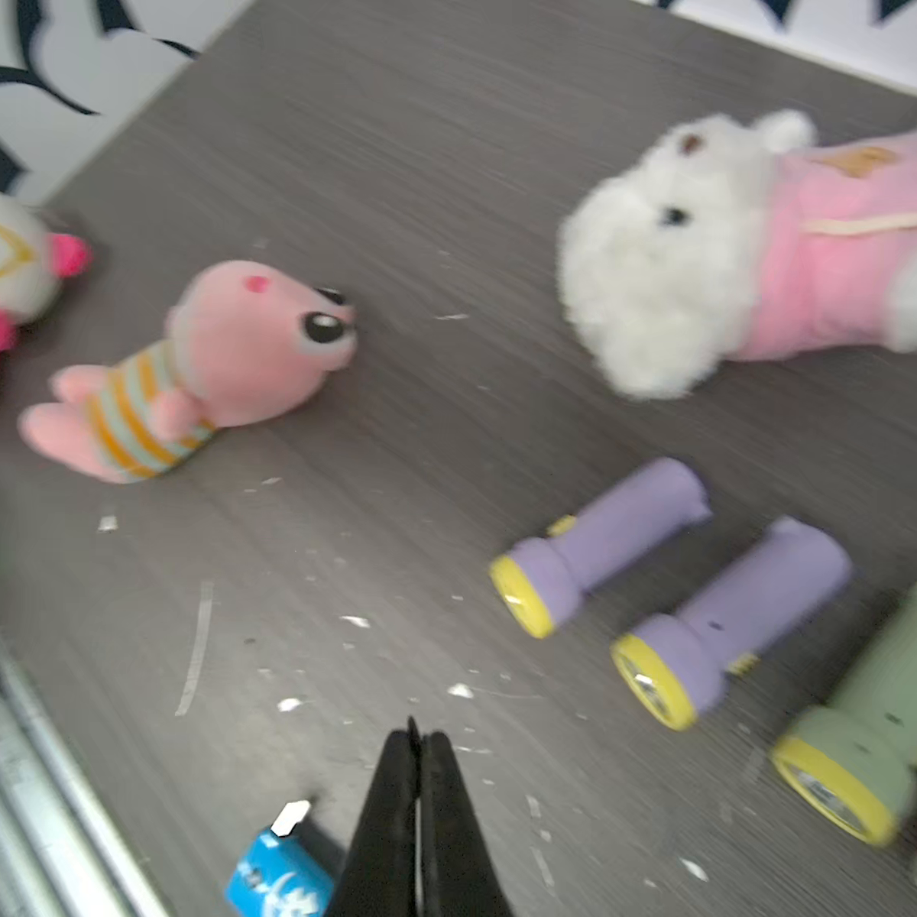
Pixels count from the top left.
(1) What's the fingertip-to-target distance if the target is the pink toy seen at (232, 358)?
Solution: From the end effector fingertips to the pink toy seen at (232, 358) it is 266mm.
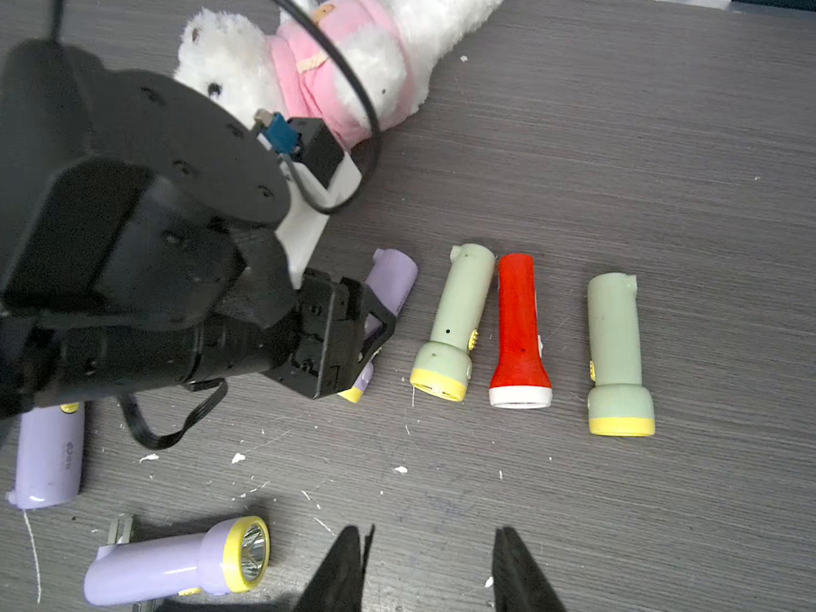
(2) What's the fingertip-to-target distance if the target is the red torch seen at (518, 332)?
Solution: From the end effector fingertips to the red torch seen at (518, 332) it is 210mm.
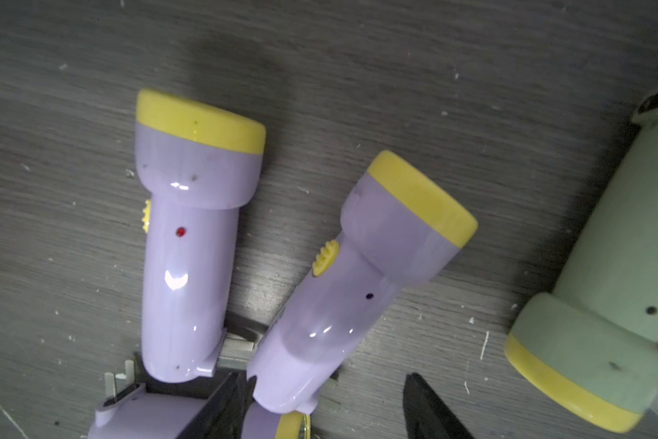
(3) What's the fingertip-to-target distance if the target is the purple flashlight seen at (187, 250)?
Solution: From the end effector fingertips to the purple flashlight seen at (187, 250) it is 72mm.
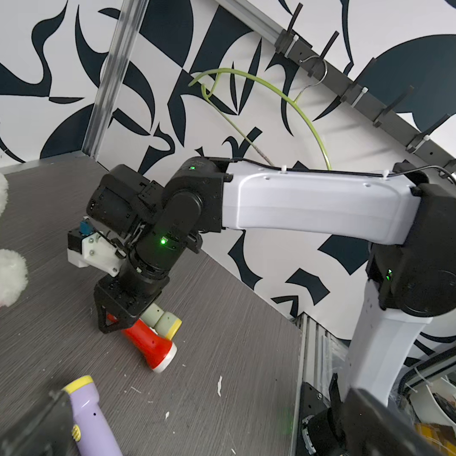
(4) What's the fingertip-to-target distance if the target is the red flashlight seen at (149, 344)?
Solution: From the end effector fingertips to the red flashlight seen at (149, 344) it is 364mm.
